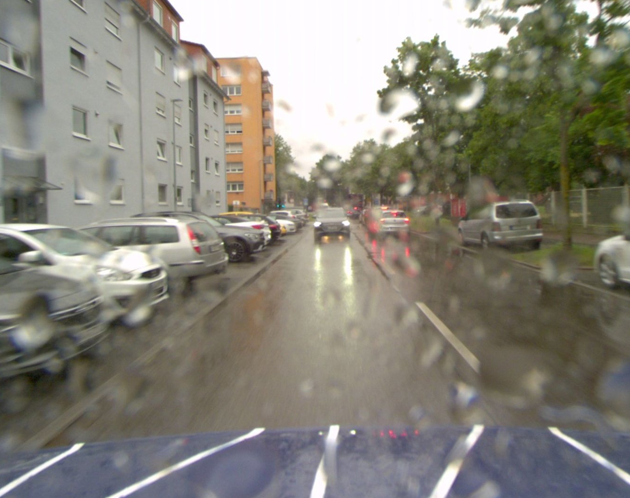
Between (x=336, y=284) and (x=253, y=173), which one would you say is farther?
(x=253, y=173)

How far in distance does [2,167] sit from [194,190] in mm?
18512

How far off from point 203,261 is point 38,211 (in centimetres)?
1106

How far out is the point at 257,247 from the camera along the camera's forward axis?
13.5 metres

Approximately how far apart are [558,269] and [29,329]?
1012 cm

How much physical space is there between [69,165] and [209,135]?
19.8 meters

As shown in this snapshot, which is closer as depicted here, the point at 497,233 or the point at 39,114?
the point at 497,233

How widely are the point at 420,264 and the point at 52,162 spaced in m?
13.9

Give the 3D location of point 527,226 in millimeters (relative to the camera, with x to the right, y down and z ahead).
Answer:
(6520, -695, 12801)

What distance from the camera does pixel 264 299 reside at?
328 inches

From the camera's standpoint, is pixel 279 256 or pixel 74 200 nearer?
pixel 279 256

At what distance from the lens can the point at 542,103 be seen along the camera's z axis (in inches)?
852

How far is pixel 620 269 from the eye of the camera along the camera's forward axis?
6996 mm

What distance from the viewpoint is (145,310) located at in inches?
245

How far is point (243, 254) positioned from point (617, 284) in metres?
9.74

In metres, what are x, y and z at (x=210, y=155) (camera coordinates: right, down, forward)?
(-8.72, -7.91, 35.69)

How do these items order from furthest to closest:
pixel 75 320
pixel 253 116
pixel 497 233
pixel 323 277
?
pixel 253 116, pixel 497 233, pixel 323 277, pixel 75 320

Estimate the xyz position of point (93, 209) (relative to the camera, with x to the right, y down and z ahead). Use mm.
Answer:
(-9555, -1785, 18918)

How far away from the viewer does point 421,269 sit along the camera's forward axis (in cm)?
1098

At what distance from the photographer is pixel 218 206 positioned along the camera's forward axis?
38.0m

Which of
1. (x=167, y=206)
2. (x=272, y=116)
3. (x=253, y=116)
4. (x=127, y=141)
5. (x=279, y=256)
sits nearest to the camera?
(x=279, y=256)

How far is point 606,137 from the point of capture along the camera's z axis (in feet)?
34.6

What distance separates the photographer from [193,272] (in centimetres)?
812
